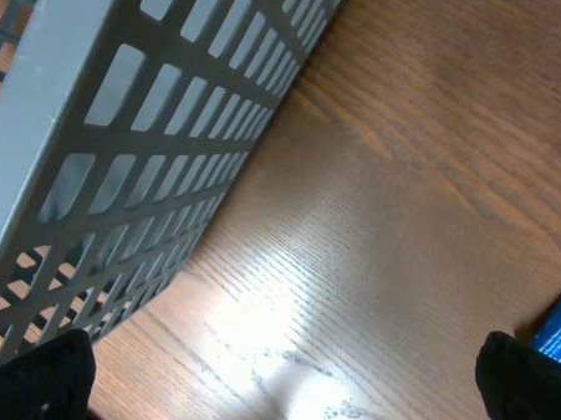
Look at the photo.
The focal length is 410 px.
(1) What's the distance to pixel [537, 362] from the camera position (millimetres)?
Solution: 75 mm
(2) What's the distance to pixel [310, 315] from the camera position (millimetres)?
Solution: 355 mm
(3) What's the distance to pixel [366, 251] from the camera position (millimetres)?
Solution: 337 mm
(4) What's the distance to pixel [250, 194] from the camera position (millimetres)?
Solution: 359 mm
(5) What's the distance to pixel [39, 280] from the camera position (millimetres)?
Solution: 139 mm
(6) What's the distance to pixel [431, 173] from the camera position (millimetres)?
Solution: 318 mm
